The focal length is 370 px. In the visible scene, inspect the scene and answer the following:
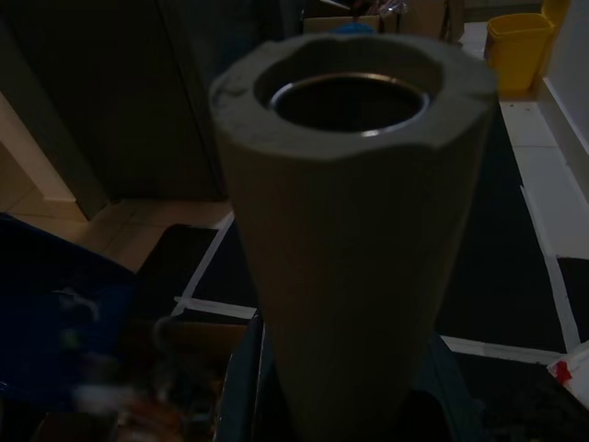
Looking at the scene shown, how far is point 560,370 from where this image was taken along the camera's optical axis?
2.404 ft

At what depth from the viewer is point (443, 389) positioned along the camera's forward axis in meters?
0.067

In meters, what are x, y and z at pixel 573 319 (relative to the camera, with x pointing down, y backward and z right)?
(0.222, -0.822, 0.613)

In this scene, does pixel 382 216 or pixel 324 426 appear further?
pixel 324 426

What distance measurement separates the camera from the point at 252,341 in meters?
0.074

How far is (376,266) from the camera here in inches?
1.75

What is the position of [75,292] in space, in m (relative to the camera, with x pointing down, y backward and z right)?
(0.144, -0.726, -0.426)

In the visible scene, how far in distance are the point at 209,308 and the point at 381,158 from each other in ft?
3.248

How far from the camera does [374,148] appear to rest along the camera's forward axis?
3.9 centimetres

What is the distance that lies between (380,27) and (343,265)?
1.787 metres

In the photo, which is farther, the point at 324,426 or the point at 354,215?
the point at 324,426

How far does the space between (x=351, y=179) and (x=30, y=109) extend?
1.334m

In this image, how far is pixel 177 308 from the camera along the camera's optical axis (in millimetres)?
987

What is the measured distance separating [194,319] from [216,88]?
3.203 ft

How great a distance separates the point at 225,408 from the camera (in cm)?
6.3

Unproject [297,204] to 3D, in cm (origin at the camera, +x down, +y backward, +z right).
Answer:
(-0.1, -4.1, 0.0)

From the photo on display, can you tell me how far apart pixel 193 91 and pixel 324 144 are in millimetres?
1084

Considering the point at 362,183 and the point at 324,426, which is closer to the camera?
the point at 362,183

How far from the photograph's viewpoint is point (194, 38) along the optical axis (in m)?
0.979

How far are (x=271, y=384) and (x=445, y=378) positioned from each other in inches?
1.26

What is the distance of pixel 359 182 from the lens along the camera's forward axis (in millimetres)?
40
